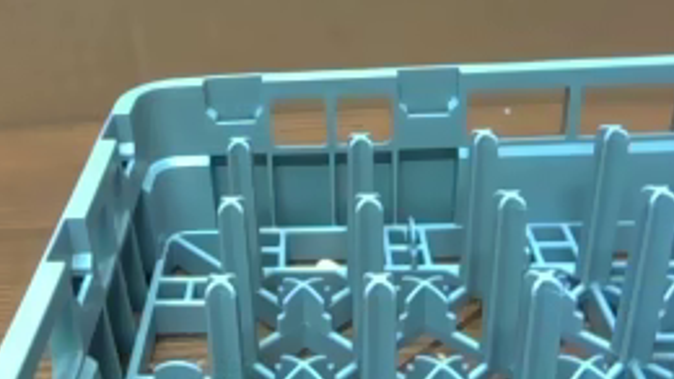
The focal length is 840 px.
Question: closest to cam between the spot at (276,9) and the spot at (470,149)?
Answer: spot at (470,149)

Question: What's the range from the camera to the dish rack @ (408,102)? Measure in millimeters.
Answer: 420

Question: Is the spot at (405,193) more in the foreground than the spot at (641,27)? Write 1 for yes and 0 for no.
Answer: 1

